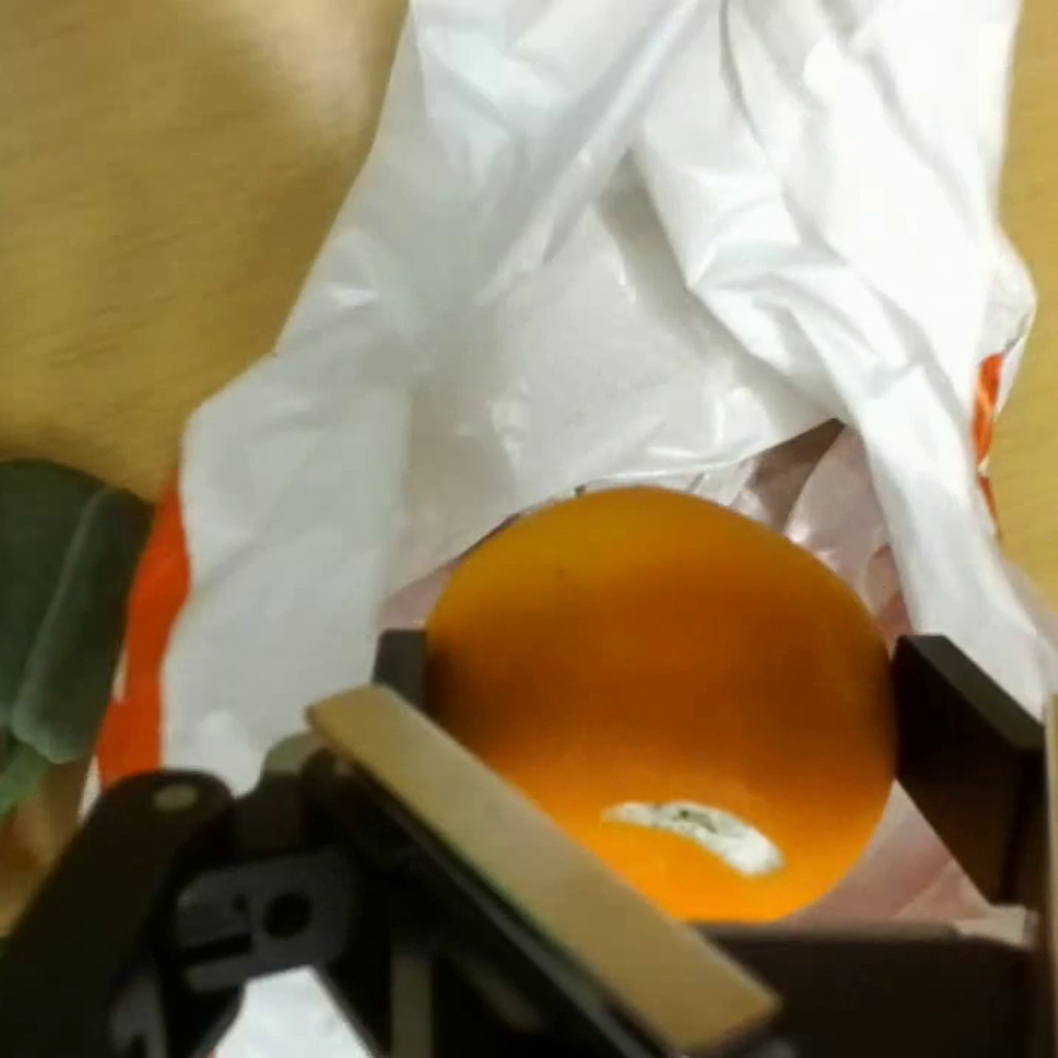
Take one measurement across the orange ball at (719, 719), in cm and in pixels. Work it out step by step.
Real span ≈ 6.6 cm
Edge pixels: (500, 534), (866, 843)
Span in pixels = sqrt((866 - 500)^2 + (843 - 534)^2) = 479 px
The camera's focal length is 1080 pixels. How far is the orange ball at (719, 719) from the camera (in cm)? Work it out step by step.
Depth = focal length * real span / span in pixels = 1080 * 6.6 / 479 = 14.9 cm
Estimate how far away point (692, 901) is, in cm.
14.2
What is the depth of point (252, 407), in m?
0.257
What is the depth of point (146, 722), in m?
0.261
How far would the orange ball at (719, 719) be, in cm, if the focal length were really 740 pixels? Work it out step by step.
Depth = focal length * real span / span in pixels = 740 * 6.6 / 479 = 10.2 cm
